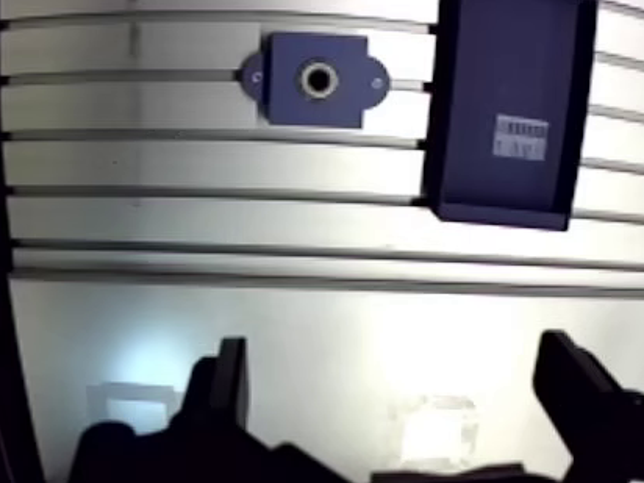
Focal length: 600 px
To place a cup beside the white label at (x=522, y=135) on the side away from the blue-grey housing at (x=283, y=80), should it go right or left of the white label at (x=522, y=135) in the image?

right

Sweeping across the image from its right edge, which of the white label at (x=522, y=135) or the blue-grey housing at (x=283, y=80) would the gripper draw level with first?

the white label

